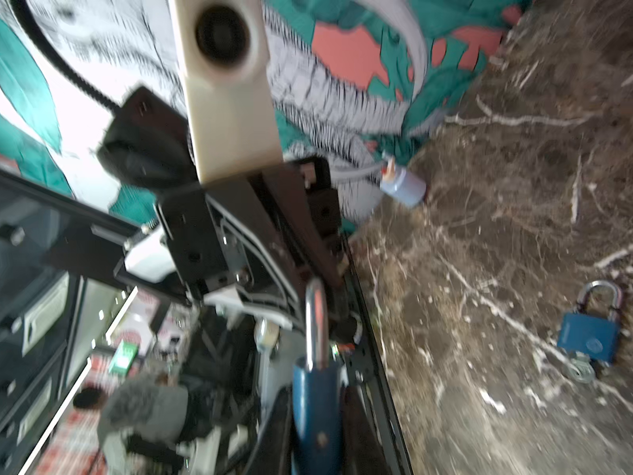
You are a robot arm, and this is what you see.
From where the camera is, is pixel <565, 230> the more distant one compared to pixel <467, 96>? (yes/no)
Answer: No.
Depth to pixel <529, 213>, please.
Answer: About 34.9 centimetres.
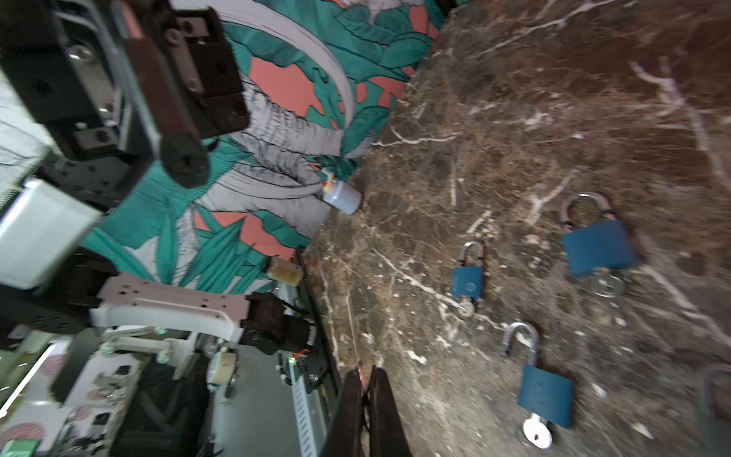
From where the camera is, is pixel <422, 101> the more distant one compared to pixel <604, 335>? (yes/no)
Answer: Yes.
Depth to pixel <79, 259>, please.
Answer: About 35.5 centimetres.
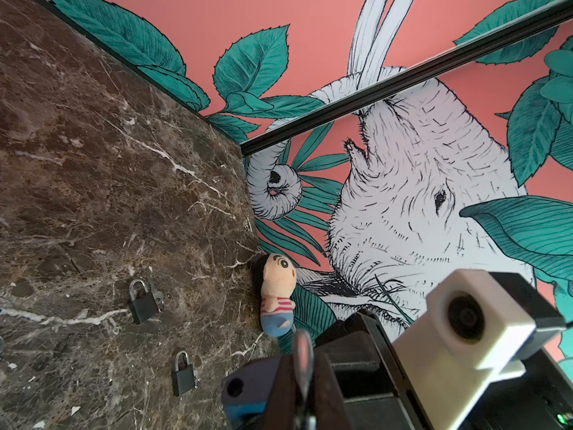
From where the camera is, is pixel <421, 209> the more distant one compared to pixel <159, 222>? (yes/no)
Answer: Yes.
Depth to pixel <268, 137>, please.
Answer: About 84.3 centimetres.
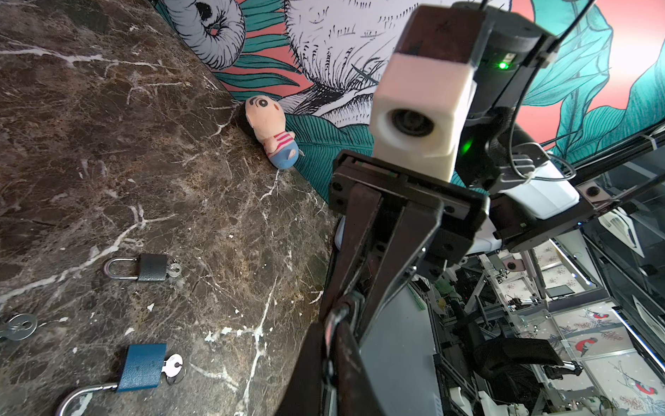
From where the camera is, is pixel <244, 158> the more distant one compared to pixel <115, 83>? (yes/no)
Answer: Yes.
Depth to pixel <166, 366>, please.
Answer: About 26.0 centimetres.
